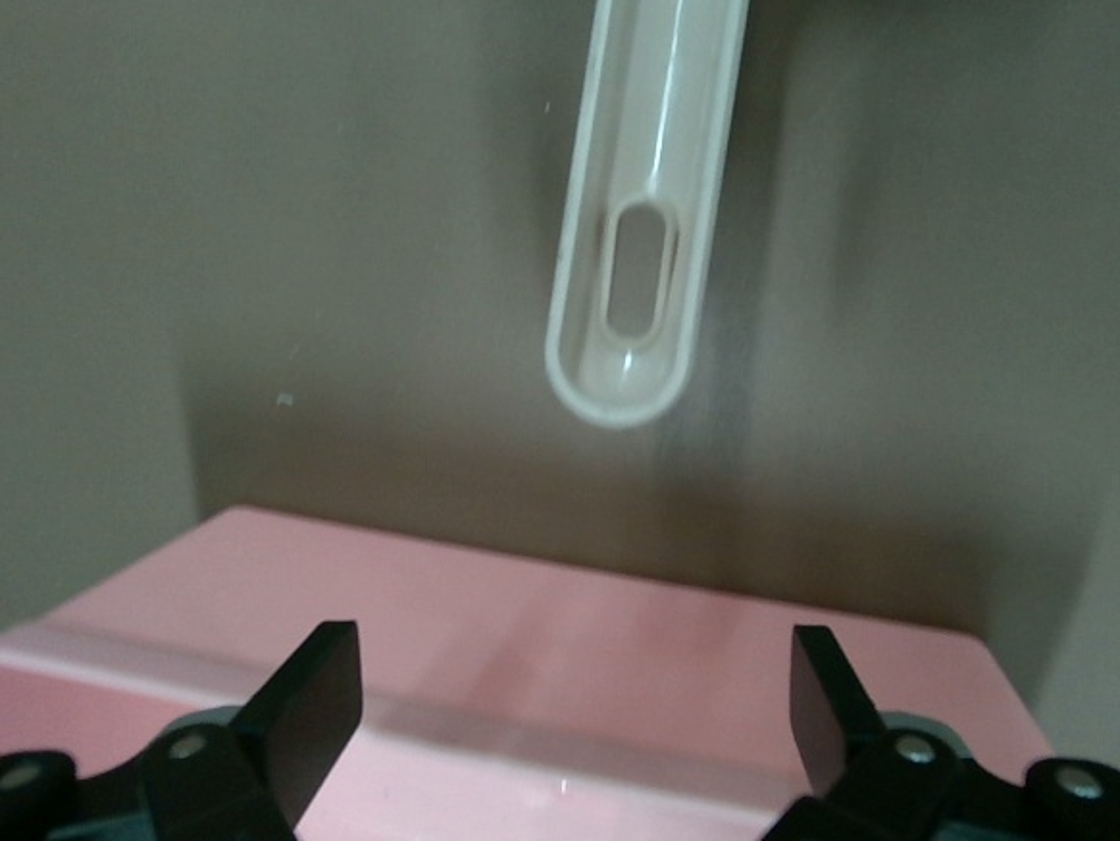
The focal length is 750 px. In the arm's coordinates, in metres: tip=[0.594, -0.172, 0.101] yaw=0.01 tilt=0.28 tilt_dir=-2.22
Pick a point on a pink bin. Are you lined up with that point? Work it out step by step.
Pink bin: pixel (578, 659)
Spot straight below the gripper: (642, 474)
Gap right in the image ≈ -0.012 m
Gap up in the image ≈ -0.038 m
Image right, in the arm's axes = (cos(yaw), sin(yaw)) = (cos(0.01), sin(0.01)) = (1.000, 0.010)
Image up, in the arm's axes = (-sin(yaw), cos(yaw)) = (-0.010, 1.000)
Move = gap right · image right + gap up · image up = -0.012 · (1.000, 0.010) + (-0.038) · (-0.010, 1.000) = (-0.012, -0.038) m
Target = tip + move = (0.594, -0.172) + (-0.012, -0.038) = (0.582, -0.210) m
Length of the move = √((-0.012)² + (-0.038)²) = 0.040 m
Lined up (within 0.02 m)? 0.040 ≥ 0.02, so no
